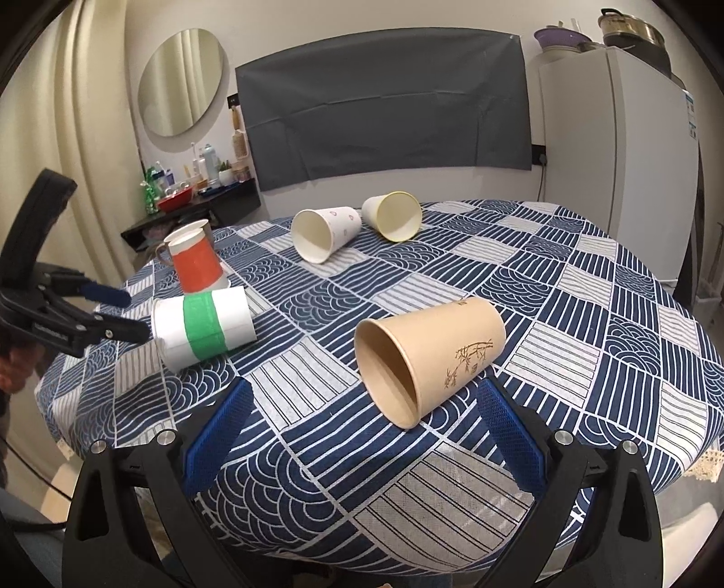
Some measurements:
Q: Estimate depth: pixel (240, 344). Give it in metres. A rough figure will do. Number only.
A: 0.24
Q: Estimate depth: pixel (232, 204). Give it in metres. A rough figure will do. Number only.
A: 0.96
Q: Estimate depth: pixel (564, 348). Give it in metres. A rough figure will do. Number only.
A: 0.19
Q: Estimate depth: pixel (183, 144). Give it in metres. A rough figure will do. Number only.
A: 0.97
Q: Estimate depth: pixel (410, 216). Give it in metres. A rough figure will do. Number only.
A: 0.40
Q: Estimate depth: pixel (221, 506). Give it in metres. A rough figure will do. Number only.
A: 0.12
